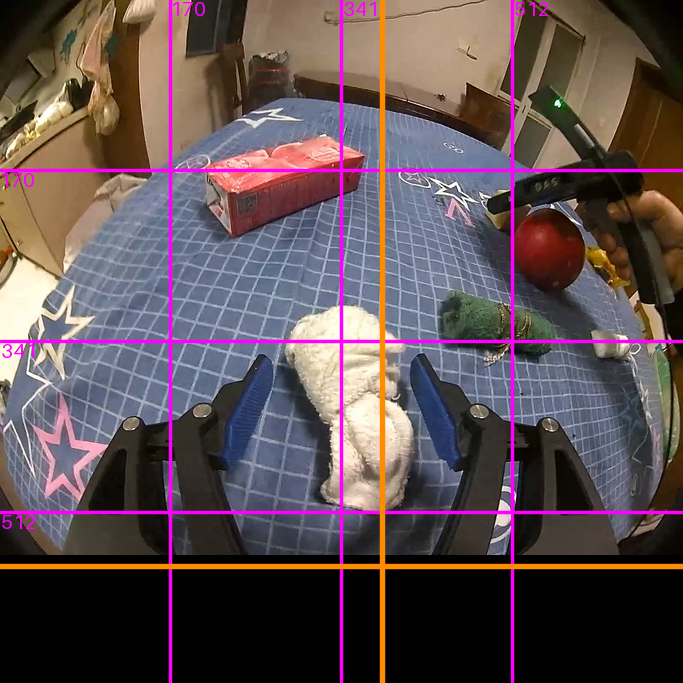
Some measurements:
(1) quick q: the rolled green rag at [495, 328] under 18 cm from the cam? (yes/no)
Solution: Yes.
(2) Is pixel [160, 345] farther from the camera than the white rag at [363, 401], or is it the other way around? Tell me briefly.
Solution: Pixel [160, 345].
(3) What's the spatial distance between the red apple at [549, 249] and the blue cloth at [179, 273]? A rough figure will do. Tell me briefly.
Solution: Roughly 29 cm in a straight line.
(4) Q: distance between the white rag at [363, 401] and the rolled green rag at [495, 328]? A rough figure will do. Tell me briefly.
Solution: 10 cm
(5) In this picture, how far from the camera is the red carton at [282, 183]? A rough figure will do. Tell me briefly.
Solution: Approximately 18 cm.
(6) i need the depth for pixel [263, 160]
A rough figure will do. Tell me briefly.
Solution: Approximately 18 cm.
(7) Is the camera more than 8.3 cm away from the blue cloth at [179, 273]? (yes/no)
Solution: Yes.
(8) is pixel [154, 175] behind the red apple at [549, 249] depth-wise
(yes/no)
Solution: Yes.
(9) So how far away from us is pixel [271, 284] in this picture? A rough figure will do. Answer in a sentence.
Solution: I'd estimate 16 cm.
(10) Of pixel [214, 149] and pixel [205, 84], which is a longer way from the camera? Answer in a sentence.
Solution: The more distant is pixel [205, 84].
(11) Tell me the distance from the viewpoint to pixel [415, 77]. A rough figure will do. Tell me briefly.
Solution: Roughly 143 cm.
